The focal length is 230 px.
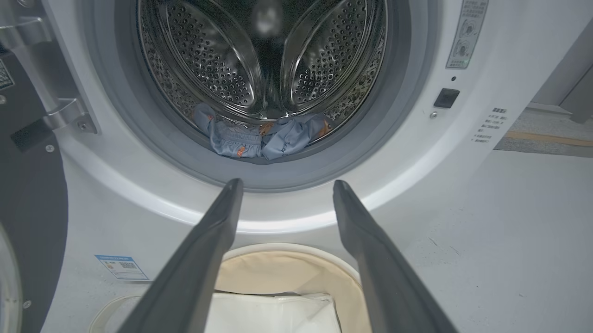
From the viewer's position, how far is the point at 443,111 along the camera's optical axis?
10.43 inches

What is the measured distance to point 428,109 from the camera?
263 mm

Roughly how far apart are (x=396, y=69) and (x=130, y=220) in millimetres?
411

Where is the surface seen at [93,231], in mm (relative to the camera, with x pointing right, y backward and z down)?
(-319, -350, 111)

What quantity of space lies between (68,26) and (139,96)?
79 millimetres

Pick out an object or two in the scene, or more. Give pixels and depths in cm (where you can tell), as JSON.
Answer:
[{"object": "clothes", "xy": [264, 136], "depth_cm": 36.8}, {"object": "open door", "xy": [32, 185]}]

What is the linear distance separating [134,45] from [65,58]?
6.0 cm

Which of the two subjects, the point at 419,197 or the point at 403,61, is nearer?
the point at 403,61

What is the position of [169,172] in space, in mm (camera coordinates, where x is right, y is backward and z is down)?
(-167, -301, 15)

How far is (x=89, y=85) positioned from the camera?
0.708 feet

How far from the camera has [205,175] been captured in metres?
0.312

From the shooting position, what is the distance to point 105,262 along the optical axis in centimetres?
42.5

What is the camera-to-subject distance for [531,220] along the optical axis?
2.598 ft

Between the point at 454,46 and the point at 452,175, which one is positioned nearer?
the point at 454,46

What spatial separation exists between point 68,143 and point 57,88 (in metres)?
0.068

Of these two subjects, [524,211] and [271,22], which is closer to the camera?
[271,22]

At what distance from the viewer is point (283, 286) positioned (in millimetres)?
437

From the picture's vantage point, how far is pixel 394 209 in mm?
359
